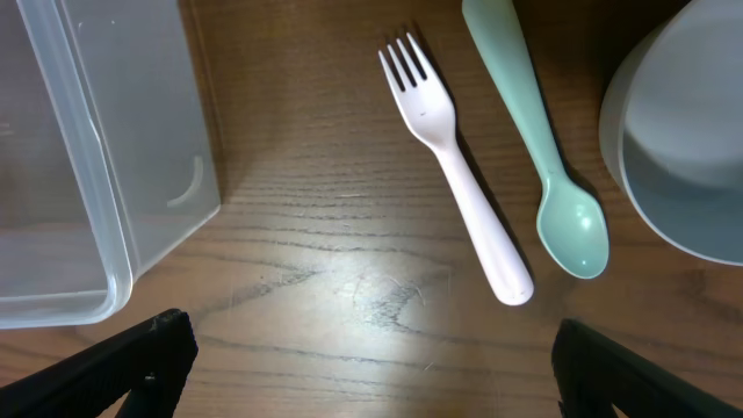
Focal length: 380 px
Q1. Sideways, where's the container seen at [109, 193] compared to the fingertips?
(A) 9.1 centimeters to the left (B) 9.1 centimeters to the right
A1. (A) 9.1 centimeters to the left

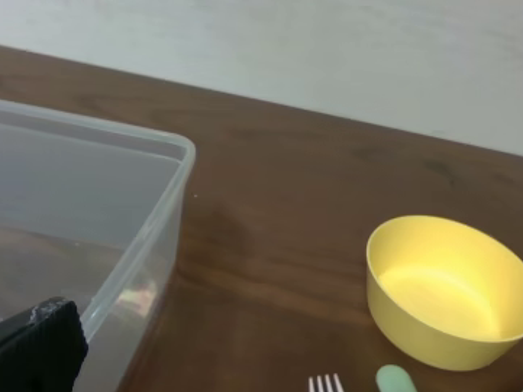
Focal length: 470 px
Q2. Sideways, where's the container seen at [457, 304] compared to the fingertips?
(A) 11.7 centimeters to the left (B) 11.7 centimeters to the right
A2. (B) 11.7 centimeters to the right

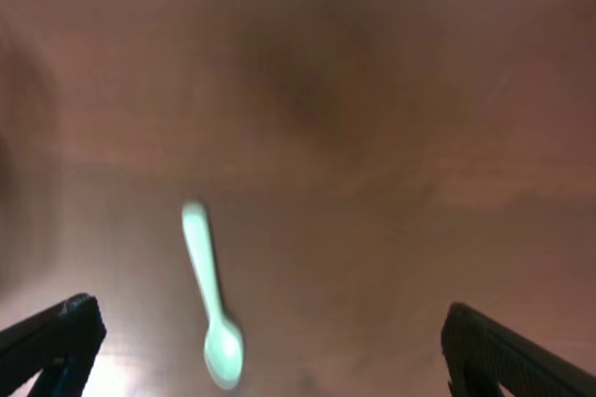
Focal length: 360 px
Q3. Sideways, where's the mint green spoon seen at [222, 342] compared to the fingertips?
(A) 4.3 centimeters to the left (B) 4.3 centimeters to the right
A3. (A) 4.3 centimeters to the left

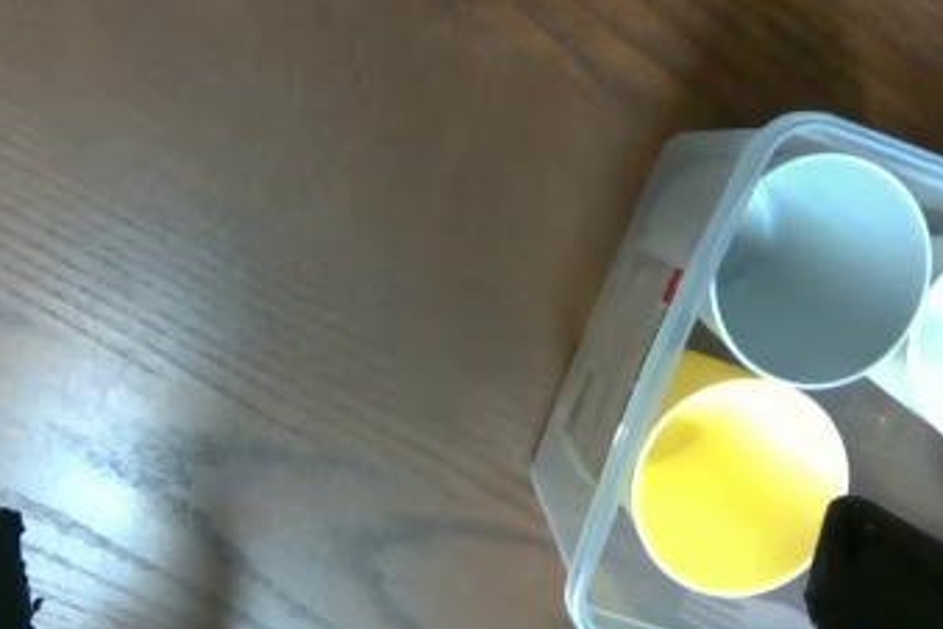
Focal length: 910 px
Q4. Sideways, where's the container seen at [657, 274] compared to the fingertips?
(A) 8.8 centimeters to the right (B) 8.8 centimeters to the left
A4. (A) 8.8 centimeters to the right

